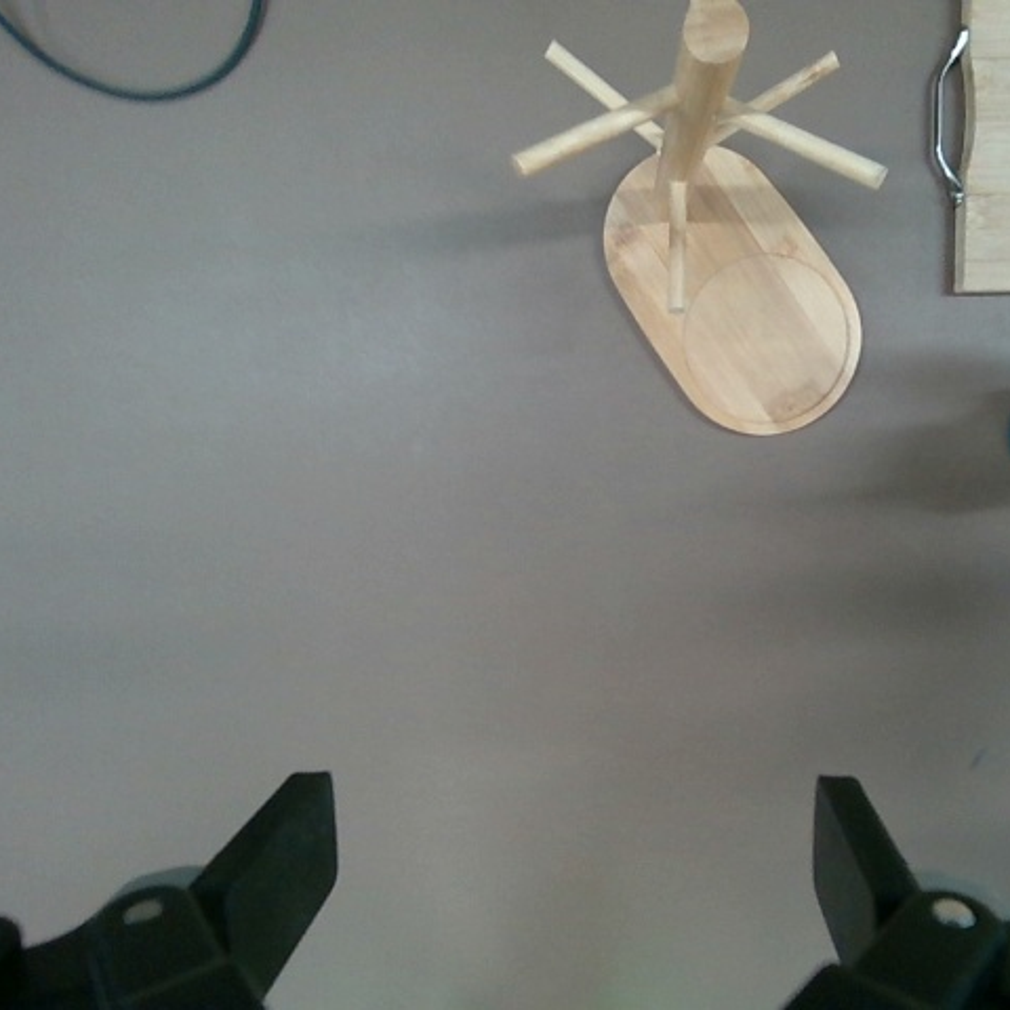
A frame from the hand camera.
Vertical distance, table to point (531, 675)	0.0 inches
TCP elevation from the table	17.7 inches
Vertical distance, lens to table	23.8 inches
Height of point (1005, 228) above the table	0.6 inches
